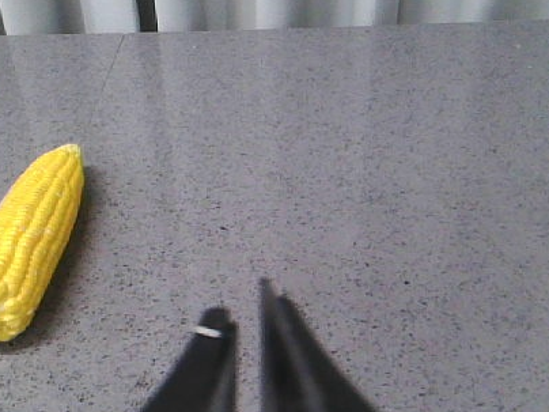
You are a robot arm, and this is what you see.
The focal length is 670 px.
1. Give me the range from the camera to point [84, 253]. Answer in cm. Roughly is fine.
approx. 44cm
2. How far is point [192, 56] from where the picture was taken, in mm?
approx. 688mm
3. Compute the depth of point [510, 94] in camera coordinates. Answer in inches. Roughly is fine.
approx. 24in
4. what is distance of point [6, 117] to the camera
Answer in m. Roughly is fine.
approx. 0.58m
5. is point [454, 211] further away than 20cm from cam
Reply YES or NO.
YES
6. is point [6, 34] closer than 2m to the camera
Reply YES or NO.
YES
